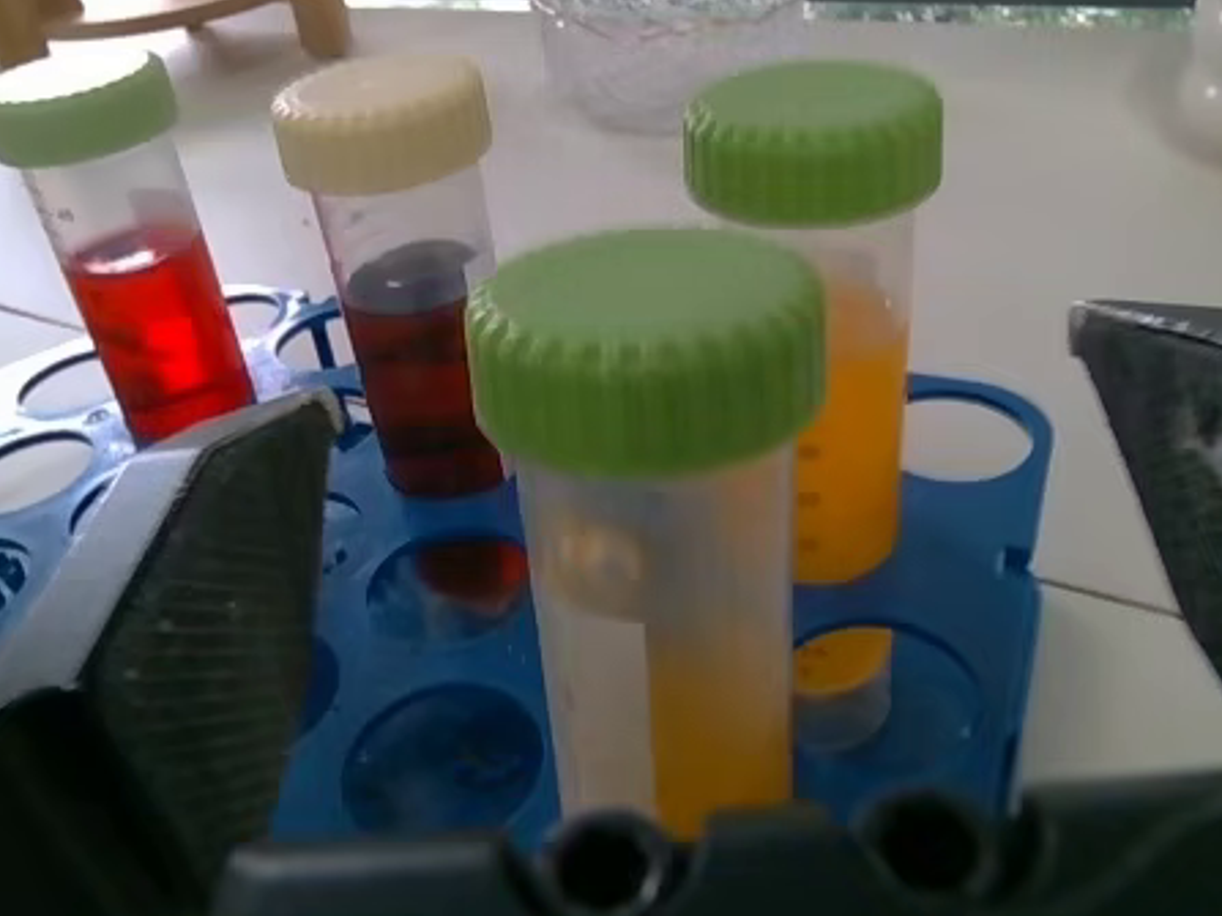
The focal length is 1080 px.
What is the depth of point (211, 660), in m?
0.07
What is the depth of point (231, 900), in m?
0.05
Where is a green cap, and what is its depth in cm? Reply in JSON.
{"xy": [643, 354], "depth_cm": 9.1}
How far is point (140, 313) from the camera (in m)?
0.22
